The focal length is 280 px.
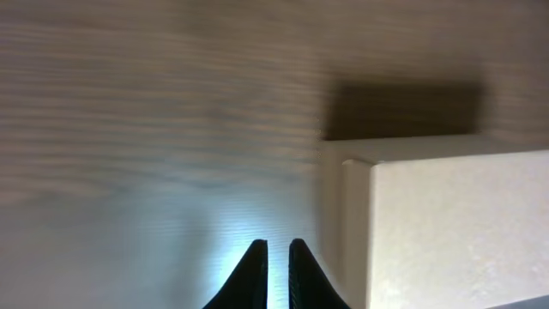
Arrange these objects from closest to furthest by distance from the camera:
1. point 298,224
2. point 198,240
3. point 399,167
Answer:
point 399,167 → point 198,240 → point 298,224

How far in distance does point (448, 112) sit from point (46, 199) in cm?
42.2

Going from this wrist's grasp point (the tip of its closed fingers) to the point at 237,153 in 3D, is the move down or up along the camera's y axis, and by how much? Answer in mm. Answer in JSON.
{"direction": "up", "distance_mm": 35}

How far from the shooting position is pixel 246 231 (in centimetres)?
29.4

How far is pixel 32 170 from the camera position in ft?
0.776

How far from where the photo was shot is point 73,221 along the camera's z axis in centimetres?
25.2

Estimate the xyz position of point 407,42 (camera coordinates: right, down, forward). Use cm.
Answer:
(14.1, -11.9, 29.5)

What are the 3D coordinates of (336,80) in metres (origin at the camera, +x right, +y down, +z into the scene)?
(0.062, -0.076, 0.284)

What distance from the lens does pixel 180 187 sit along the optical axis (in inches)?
10.58

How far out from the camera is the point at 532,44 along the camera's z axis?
0.334m

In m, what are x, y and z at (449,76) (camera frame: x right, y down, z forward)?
(0.198, -0.089, 0.315)

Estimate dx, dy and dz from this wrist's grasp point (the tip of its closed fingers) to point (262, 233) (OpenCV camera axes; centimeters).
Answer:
(-1.4, 5.0, 20.3)

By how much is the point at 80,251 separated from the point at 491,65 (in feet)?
1.592

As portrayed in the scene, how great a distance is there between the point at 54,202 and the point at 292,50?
0.258m

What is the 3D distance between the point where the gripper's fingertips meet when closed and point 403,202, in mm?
142

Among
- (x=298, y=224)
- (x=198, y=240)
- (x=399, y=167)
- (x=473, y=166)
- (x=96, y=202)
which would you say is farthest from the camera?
(x=298, y=224)

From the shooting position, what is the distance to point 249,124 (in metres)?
0.272

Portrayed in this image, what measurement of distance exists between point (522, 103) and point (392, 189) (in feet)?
0.946

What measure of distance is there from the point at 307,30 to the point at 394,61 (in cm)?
10.1

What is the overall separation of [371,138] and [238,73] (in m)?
0.159

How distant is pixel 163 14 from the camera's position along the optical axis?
237 millimetres

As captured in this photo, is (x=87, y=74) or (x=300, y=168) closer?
(x=87, y=74)

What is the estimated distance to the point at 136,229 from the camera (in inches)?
10.50

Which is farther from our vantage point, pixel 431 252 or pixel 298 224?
pixel 298 224

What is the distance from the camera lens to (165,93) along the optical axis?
9.83 inches

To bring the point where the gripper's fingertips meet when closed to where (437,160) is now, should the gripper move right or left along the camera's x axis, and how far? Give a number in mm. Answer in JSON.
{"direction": "right", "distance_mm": 121}

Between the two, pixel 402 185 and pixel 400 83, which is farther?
pixel 400 83
